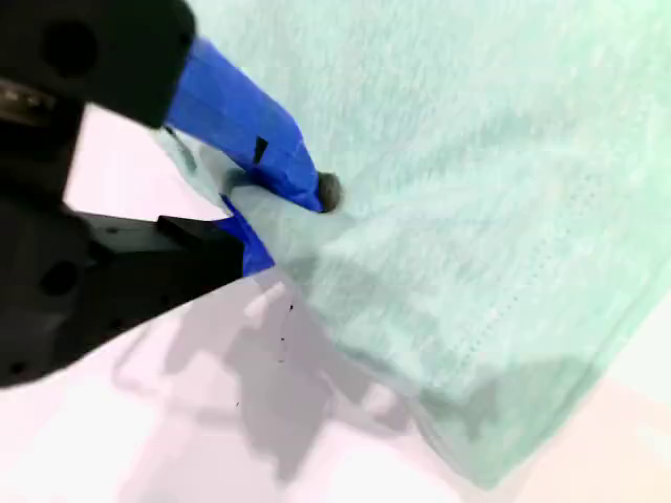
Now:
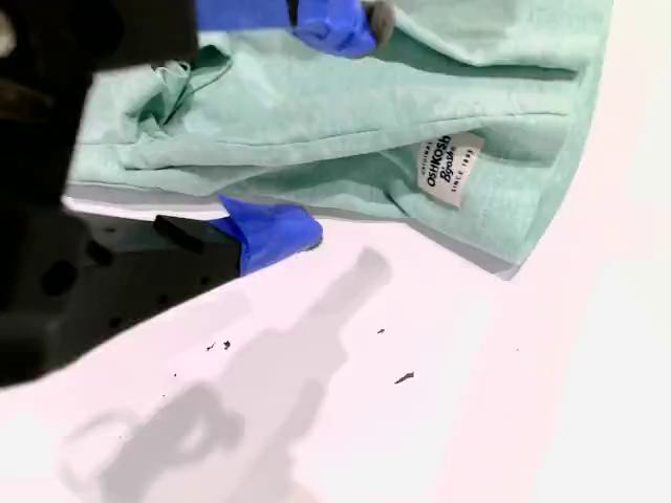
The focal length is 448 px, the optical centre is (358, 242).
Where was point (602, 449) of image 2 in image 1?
out of view
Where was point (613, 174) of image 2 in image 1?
out of view
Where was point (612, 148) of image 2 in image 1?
out of view
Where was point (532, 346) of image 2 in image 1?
out of view
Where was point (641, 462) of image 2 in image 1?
out of view
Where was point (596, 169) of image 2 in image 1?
out of view
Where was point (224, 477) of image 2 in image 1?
out of view
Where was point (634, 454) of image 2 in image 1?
out of view
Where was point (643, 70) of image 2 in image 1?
out of view
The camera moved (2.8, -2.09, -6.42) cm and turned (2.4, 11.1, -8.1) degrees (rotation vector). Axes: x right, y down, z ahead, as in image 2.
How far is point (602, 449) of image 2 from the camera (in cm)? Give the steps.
Same point in image 1: out of view, so can't triangulate
Depth by eye ≈ 12.4 cm
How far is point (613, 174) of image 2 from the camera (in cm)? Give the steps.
Same point in image 1: out of view, so can't triangulate
Depth by eye ≈ 14.8 cm
